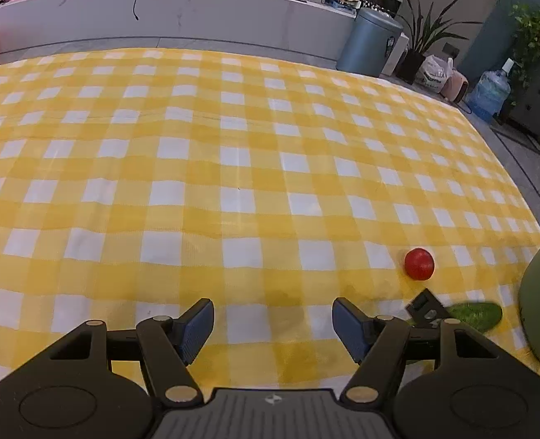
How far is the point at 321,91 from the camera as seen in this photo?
43.3cm

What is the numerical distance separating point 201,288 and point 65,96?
306 mm

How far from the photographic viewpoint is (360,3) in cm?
145.8

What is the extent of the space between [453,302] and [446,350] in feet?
0.80

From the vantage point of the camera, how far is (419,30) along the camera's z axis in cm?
152.3

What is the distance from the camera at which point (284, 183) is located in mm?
295

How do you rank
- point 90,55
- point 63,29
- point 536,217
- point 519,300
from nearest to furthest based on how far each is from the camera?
point 519,300 < point 90,55 < point 63,29 < point 536,217

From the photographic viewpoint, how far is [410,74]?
176.5cm

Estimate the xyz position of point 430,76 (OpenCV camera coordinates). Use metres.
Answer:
(1.099, -0.994, 1.750)

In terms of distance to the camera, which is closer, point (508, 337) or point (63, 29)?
point (508, 337)

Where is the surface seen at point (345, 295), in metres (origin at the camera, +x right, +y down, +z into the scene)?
(0.060, 0.061, 0.236)

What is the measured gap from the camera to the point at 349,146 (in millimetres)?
362

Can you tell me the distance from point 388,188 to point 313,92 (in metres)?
0.19

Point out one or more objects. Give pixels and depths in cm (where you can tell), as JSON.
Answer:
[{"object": "cloth", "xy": [189, 162], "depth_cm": 28.1}, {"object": "long white counter", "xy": [173, 13], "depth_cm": 123.1}, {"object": "grey bin", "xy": [369, 42], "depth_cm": 132.8}, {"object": "tomato", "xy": [419, 264], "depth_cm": 25.5}, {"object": "water jug", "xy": [488, 96]}]

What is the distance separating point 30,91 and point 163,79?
195 mm

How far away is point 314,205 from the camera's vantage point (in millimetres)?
287

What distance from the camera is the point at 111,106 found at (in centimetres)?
30.5

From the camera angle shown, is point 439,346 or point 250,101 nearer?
point 439,346
